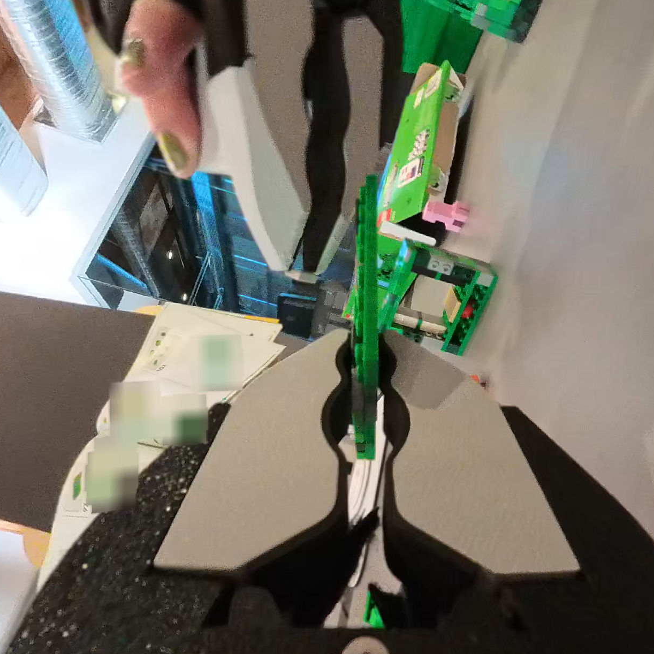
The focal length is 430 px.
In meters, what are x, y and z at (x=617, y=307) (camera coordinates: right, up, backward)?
(0.111, 0.006, -0.157)

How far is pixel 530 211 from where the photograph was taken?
0.881 ft

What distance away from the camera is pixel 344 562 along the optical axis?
427 millimetres

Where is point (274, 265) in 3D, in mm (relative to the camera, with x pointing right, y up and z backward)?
(-16, 19, -147)

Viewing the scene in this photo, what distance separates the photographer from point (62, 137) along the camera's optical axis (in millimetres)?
3292

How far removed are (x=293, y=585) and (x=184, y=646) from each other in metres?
0.021

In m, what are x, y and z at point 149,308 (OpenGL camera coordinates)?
(-0.244, 0.020, -0.632)

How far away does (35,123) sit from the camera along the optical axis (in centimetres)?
329.5

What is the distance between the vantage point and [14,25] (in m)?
2.640

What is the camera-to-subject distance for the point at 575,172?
0.224m

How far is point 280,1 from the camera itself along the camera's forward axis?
13.3cm

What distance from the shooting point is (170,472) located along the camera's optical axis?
0.259ft

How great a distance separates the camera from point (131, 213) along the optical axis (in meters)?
4.523
